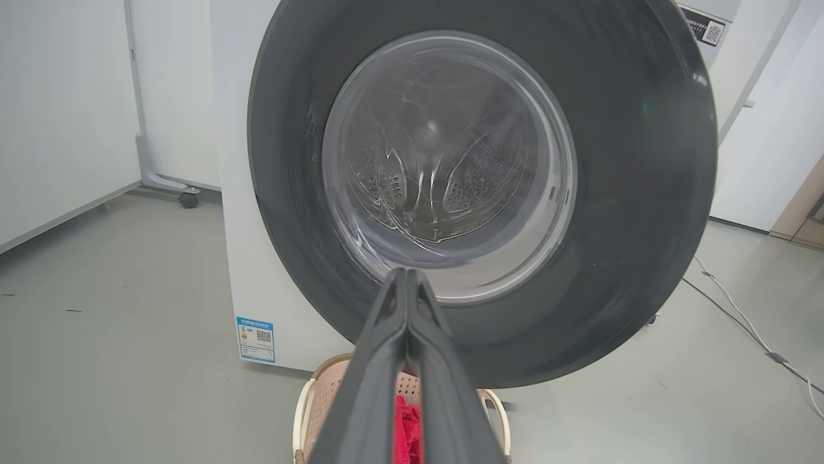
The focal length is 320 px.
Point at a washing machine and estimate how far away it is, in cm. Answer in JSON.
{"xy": [470, 140], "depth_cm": 41.7}
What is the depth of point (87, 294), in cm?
58.1
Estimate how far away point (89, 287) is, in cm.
59.7
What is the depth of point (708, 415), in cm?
70.2
